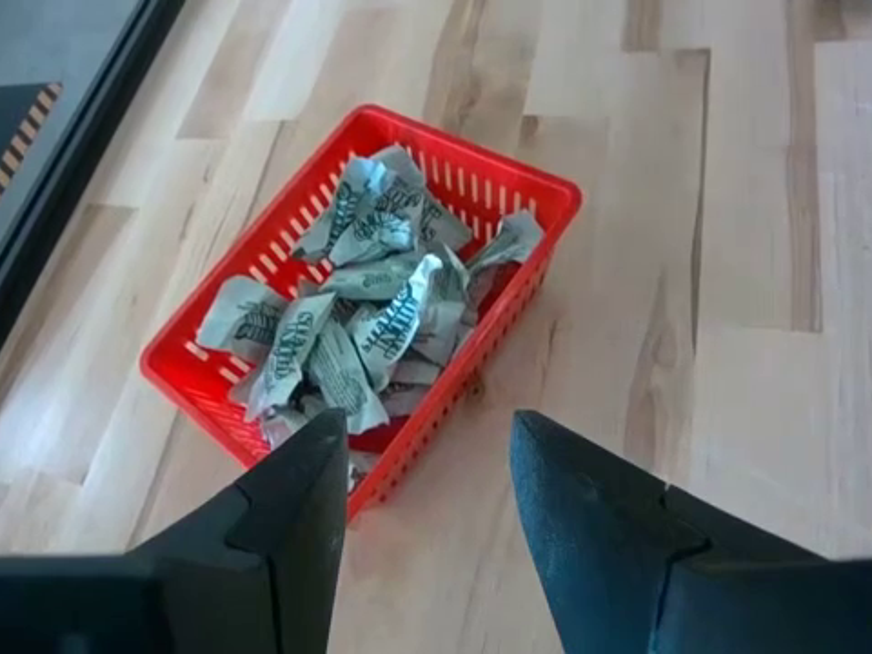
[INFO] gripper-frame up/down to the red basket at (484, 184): up 1.2 in
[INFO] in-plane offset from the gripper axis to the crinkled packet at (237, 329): left 2.7 in, down 1.0 in
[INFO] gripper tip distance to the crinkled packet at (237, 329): 5.8 in
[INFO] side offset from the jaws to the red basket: right 1.3 in
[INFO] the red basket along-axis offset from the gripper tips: 5.9 in
